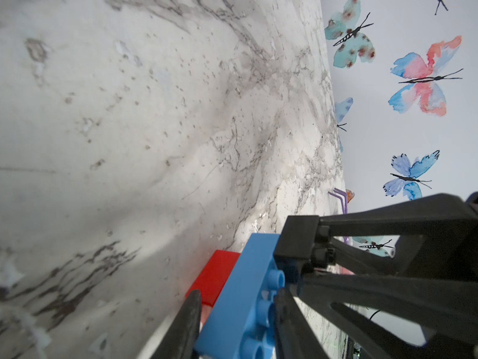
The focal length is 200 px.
* **the blue brick at pixel (254, 258) lateral side:** right
